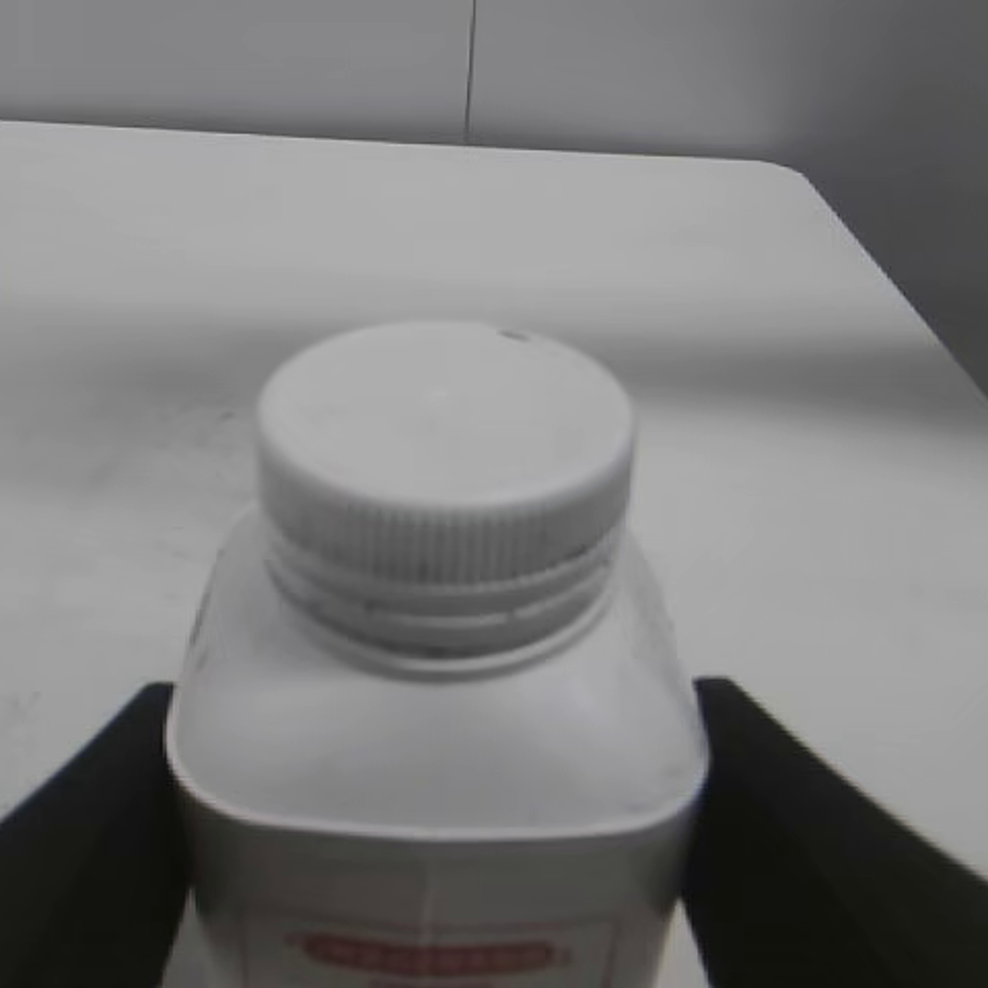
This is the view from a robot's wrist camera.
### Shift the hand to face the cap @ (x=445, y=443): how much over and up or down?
0.000 m right; 0.044 m up.

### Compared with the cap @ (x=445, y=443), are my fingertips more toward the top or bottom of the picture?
Bottom.

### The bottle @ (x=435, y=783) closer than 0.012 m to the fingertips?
No.

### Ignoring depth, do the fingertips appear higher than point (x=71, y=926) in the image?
Yes.

